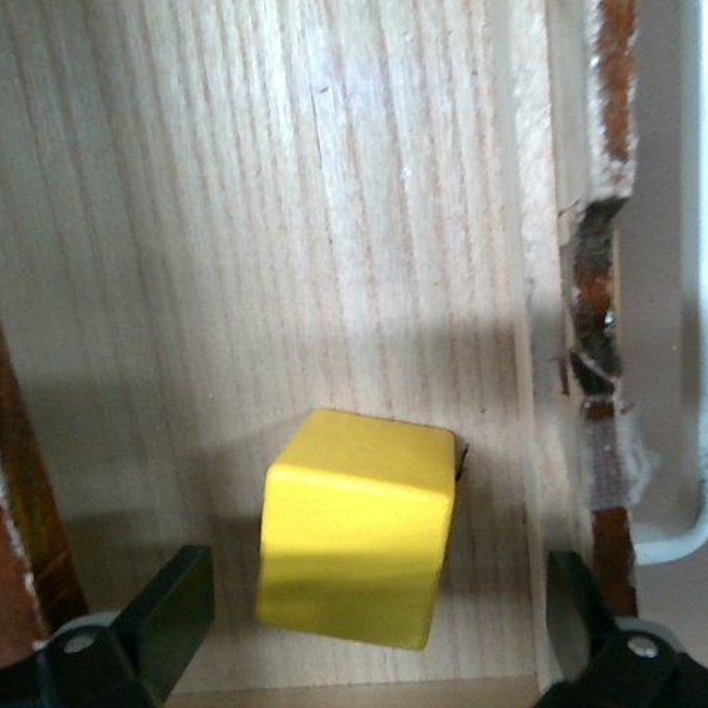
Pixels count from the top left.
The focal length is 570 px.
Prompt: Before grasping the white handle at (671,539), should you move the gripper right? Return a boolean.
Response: true

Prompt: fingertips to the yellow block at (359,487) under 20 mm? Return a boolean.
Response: false

